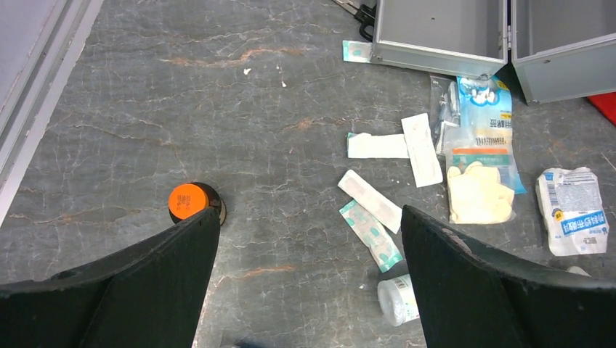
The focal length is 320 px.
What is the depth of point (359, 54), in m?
0.414
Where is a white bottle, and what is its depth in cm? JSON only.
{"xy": [394, 289], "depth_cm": 31.9}
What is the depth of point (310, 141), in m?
0.378
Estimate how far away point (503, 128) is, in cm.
40.4
